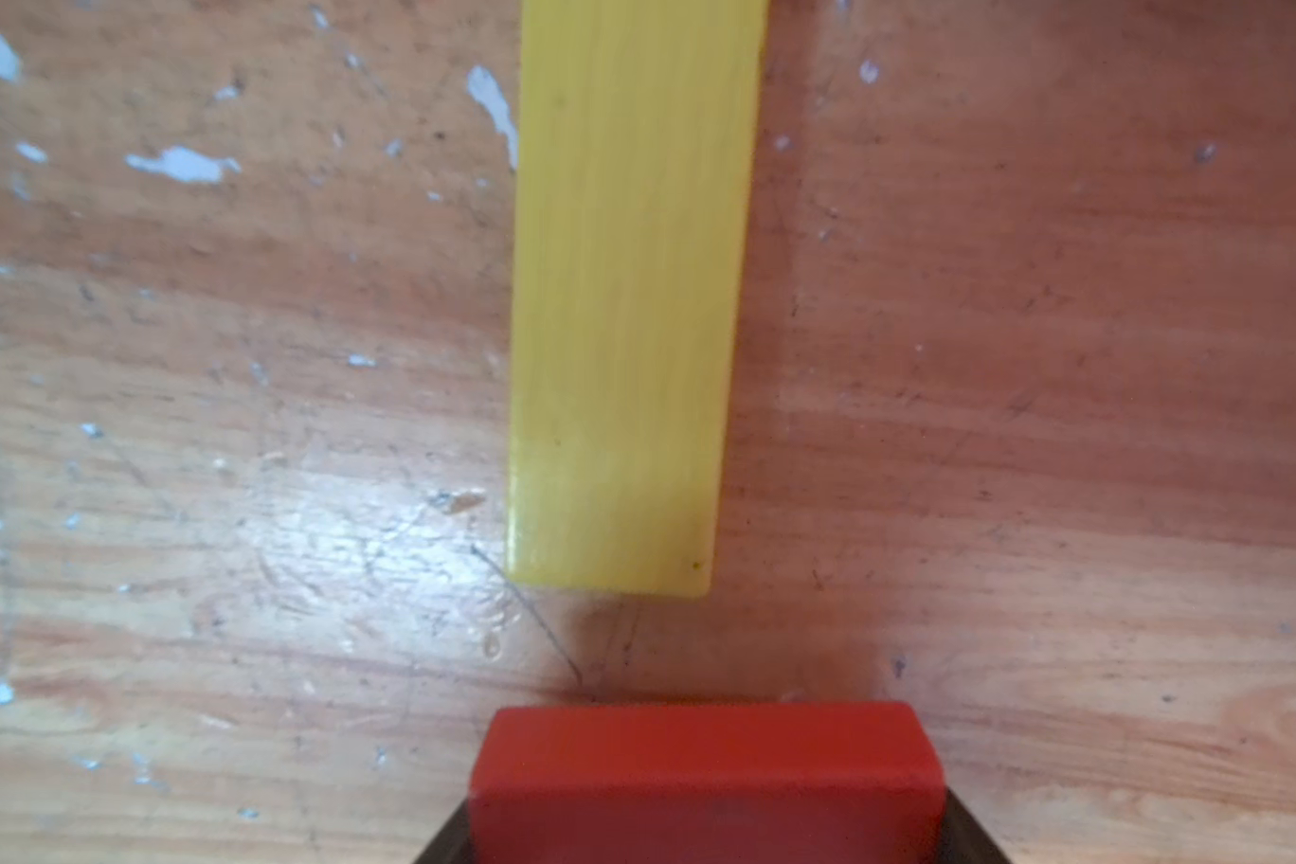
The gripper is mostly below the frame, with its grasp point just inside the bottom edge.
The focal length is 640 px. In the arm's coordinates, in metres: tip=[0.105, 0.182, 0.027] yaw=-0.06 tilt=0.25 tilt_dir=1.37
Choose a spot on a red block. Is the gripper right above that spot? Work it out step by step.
Red block: at (704, 783)
Going straight down, the gripper lands at: (713, 824)
Offset right in the image ≈ -0.002 m
Offset up in the image ≈ 0.017 m
Image right, in the arm's axes = (cos(yaw), sin(yaw)) = (cos(-0.06), sin(-0.06)) = (0.998, -0.060)
Image up, in the arm's axes = (-sin(yaw), cos(yaw)) = (0.060, 0.998)
Move = offset right * image right + offset up * image up = -0.002 * (0.998, -0.060) + 0.017 * (0.060, 0.998) = (-0.001, 0.017) m
Goal = tip + move = (0.105, 0.182) + (-0.001, 0.017) = (0.104, 0.199) m
Length of the move = sqrt((-0.001)^2 + 0.017^2) = 0.017 m
Lined up (within 0.02 m)? 0.017 < 0.02, so yes
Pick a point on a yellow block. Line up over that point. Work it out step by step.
Yellow block: at (634, 250)
Going straight down, the gripper lands at: (713, 824)
Offset right in the image ≈ -0.011 m
Offset up in the image ≈ 0.077 m
Image right, in the arm's axes = (cos(yaw), sin(yaw)) = (cos(-0.06), sin(-0.06)) = (0.998, -0.060)
Image up, in the arm's axes = (-sin(yaw), cos(yaw)) = (0.060, 0.998)
Move = offset right * image right + offset up * image up = -0.011 * (0.998, -0.060) + 0.077 * (0.060, 0.998) = (-0.006, 0.078) m
Goal = tip + move = (0.105, 0.182) + (-0.006, 0.078) = (0.099, 0.260) m
Length of the move = sqrt((-0.006)^2 + 0.078^2) = 0.078 m
Lined up already (within 0.02 m)? 0.078 >= 0.02, so no
